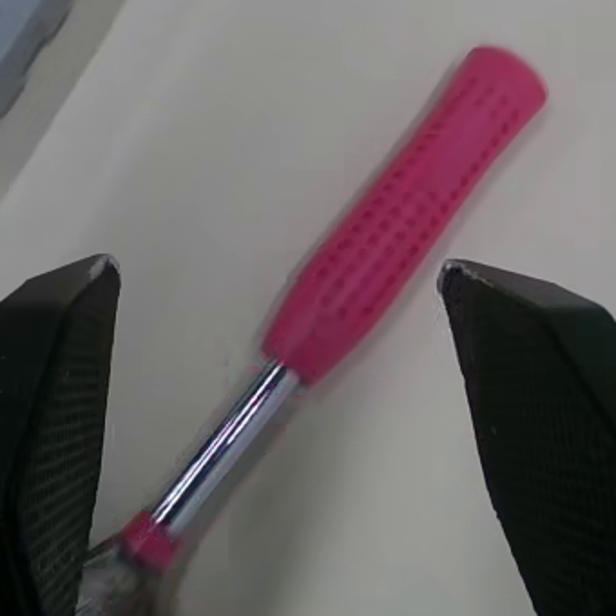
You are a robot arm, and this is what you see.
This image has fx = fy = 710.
1. Ignore everything else; how wide is the handle @ (359, 270)? Round it. Use a full sentence.
To fit around the handle @ (359, 270), the fingers should spread 2 cm.
2. Can you tell how far the handle @ (359, 270) is from the camera? Round it. Use a full sentence.
In this image, the depth of the handle @ (359, 270) is roughly 17 cm.
